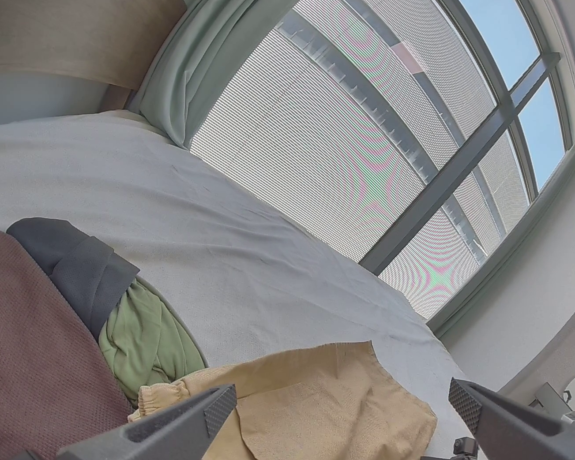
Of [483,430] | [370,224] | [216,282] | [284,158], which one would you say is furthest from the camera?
[370,224]

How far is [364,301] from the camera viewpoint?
78.3 centimetres

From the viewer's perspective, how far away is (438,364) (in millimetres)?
692

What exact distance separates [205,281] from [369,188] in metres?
1.187

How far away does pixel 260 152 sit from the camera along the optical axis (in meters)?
1.108

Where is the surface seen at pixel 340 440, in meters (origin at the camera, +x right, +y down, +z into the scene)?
(0.047, 0.227, 0.178)

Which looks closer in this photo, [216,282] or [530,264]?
[216,282]

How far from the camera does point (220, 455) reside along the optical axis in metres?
0.127

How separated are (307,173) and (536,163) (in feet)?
7.067

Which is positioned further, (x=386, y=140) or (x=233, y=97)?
(x=386, y=140)

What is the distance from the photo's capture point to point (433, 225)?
1387mm

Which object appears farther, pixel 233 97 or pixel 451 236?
pixel 451 236

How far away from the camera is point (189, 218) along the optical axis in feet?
1.610

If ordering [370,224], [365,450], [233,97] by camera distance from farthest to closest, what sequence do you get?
[370,224]
[233,97]
[365,450]

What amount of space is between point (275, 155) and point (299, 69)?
42.0 centimetres

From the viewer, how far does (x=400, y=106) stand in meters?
1.130

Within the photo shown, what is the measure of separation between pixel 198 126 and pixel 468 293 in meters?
2.262

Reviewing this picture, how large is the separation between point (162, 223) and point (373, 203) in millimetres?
1232

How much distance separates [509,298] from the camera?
130.2 cm

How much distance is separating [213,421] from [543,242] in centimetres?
254.9

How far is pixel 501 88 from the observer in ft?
3.549

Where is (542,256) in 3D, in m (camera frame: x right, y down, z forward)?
(2.172, 0.118, 1.205)

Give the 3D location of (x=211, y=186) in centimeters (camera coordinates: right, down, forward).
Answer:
(-25.9, -15.0, 78.4)
